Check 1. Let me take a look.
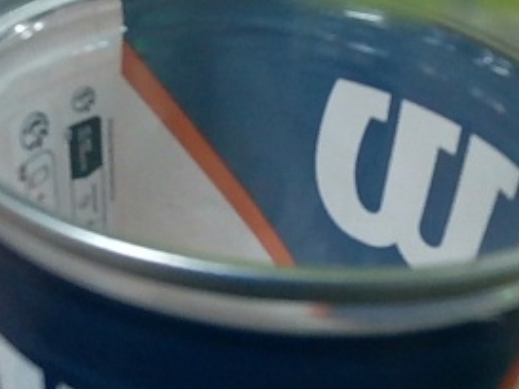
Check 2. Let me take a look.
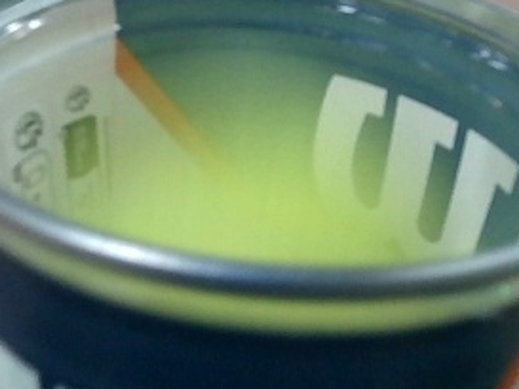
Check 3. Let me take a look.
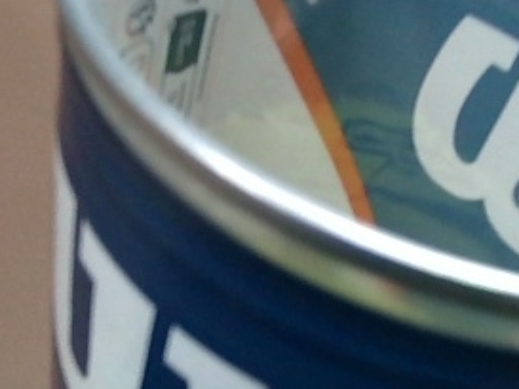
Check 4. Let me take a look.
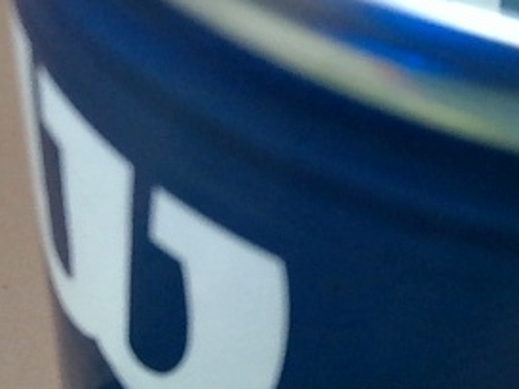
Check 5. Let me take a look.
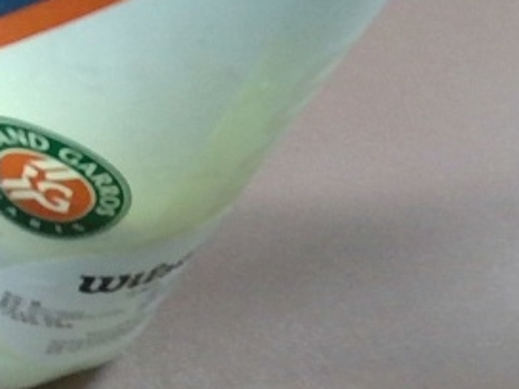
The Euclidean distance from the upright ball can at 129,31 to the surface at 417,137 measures 27.2 cm.
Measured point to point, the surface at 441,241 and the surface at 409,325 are 4.9 cm apart.
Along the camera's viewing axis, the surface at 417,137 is 35.1 cm out.
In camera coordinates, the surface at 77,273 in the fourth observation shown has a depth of 9.3 cm.
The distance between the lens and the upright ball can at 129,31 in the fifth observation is 9.5 cm.
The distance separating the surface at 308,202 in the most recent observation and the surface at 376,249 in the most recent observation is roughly 3.5 cm.
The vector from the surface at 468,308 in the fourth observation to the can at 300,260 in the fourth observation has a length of 1.7 cm.
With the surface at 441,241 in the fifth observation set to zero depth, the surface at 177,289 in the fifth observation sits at -6.4 cm.
